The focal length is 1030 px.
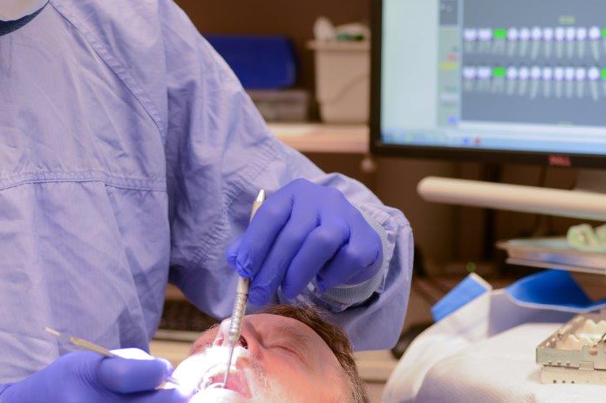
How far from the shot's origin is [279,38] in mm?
2127

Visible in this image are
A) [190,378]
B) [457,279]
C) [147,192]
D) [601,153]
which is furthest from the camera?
[457,279]

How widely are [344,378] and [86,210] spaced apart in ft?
1.09

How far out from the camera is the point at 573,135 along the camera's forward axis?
4.88ft

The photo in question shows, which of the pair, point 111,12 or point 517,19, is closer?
point 111,12

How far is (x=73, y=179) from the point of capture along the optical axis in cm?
112

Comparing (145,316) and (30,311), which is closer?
(30,311)

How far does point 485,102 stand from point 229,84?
46cm

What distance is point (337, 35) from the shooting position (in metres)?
1.99

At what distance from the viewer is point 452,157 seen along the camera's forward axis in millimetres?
1592

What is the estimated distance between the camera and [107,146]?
117cm

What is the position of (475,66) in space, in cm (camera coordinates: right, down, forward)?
(26, -21, 157)

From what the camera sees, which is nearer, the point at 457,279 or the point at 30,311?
the point at 30,311

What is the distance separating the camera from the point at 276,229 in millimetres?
1034

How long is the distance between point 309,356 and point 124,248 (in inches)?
9.7

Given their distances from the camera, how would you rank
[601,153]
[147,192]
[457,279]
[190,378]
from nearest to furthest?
[190,378]
[147,192]
[601,153]
[457,279]

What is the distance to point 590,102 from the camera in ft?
4.82

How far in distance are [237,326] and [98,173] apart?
26cm

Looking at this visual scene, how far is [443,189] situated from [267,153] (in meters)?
0.34

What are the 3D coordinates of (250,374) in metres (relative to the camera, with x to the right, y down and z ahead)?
(-0.05, 0.17, 1.05)

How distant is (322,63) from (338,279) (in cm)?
99

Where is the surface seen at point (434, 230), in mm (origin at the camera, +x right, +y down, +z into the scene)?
(273, 60, 2154)

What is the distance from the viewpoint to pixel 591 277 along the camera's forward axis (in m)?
2.05
